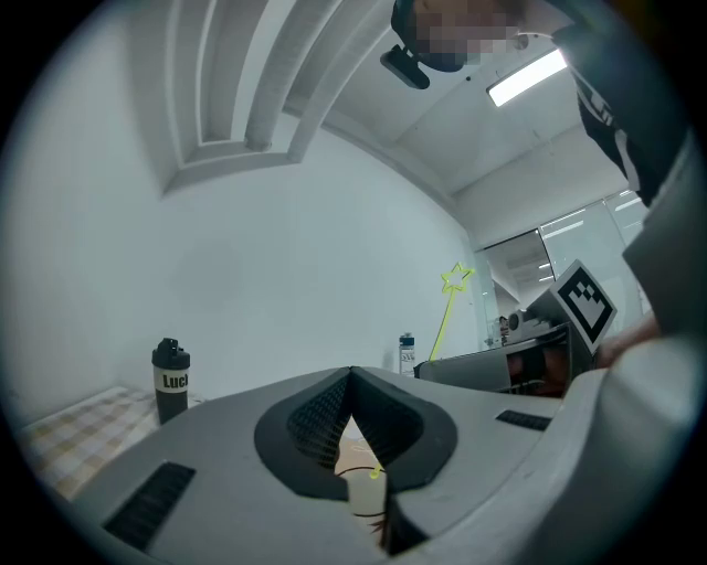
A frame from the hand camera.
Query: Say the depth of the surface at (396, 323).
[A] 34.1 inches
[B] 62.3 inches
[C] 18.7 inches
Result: A
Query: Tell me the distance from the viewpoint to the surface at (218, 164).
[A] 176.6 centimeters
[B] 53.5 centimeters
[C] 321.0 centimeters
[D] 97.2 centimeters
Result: B
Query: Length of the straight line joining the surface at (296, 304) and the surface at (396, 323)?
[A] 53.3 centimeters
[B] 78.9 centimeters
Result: A
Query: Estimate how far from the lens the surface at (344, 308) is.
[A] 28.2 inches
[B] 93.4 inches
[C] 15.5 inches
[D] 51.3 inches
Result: A
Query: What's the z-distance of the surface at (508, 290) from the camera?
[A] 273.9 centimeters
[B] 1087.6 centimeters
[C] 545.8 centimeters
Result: A
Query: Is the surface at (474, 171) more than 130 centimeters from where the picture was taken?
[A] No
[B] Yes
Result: B
